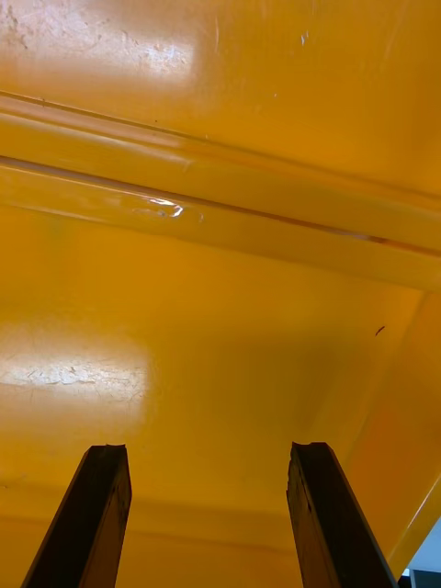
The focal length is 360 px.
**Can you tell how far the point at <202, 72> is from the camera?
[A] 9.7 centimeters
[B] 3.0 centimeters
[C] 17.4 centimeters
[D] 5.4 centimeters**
C

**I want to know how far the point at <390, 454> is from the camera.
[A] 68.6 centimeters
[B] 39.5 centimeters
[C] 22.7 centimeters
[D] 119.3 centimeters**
C

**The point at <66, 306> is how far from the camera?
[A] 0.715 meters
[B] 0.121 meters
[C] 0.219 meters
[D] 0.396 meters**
C

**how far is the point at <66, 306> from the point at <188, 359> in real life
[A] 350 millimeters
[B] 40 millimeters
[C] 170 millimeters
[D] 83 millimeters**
D

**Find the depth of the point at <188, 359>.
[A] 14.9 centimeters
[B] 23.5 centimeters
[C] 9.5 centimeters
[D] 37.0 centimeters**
B

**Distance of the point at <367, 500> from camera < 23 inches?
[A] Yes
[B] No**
A

